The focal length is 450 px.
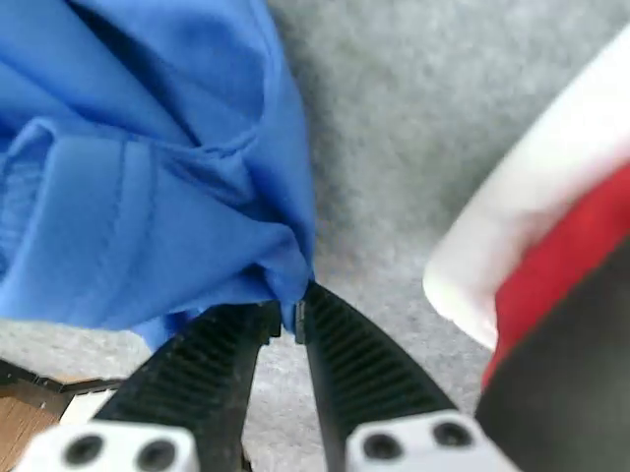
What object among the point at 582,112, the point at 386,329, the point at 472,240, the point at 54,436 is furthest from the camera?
the point at 386,329

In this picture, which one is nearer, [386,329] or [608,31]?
[608,31]

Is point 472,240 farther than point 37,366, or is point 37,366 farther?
point 37,366

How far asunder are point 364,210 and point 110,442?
0.302ft

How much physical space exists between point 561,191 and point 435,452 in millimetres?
64

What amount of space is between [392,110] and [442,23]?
0.92 inches

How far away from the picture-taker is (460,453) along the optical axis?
0.072 metres

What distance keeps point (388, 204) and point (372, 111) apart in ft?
0.099

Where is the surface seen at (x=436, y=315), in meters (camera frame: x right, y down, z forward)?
(0.047, 0.031, 0.164)

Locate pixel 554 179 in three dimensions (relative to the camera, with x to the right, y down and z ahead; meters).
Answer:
(0.055, -0.012, 0.101)

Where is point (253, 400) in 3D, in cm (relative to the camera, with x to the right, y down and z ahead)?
(-2.9, 8.8, 23.2)

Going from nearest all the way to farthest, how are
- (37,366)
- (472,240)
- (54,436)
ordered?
1. (54,436)
2. (472,240)
3. (37,366)

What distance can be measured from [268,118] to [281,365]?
0.451 ft

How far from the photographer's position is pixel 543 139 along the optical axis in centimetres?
10.2

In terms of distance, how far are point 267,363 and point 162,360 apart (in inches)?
4.60

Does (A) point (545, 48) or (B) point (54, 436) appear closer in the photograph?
(B) point (54, 436)

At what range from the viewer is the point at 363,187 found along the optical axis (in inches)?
5.24

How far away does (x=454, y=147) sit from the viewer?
12.0cm

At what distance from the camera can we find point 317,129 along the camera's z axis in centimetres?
12.3

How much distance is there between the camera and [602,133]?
0.093 meters

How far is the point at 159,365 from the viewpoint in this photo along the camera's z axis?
0.094 m

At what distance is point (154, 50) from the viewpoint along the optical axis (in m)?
0.109

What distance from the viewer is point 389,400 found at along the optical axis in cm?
8.8
